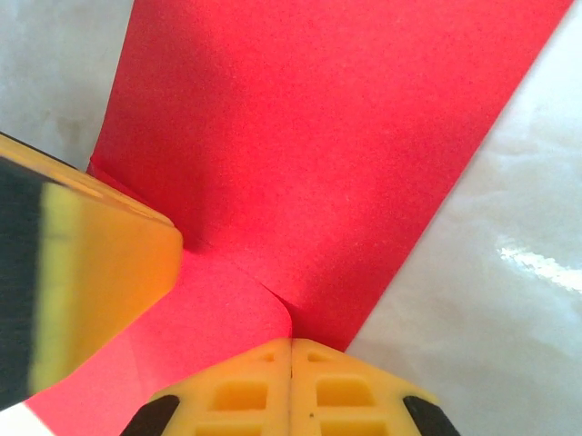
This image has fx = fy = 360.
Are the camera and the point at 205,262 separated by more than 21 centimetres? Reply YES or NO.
NO

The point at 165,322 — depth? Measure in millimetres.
Maybe 106 millimetres.

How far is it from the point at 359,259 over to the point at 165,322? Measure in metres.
roughly 0.061 metres

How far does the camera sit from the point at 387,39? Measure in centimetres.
Approximately 7.8 centimetres.

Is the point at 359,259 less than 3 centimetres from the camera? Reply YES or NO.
NO

